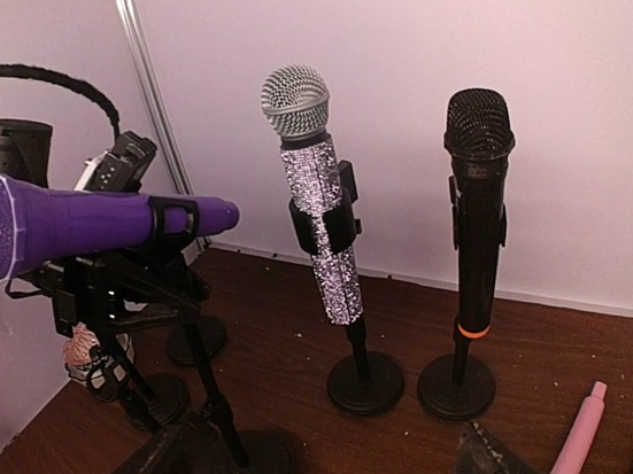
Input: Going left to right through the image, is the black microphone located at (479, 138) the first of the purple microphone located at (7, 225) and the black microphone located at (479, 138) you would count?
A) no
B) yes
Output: A) no
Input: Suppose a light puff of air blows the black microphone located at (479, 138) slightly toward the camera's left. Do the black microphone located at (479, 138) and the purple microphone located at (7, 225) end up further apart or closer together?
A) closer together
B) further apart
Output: A) closer together
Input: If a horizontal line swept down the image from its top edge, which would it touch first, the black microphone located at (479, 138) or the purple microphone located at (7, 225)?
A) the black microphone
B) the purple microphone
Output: A) the black microphone
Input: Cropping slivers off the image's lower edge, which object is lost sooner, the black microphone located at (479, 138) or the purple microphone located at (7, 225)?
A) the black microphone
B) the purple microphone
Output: B) the purple microphone
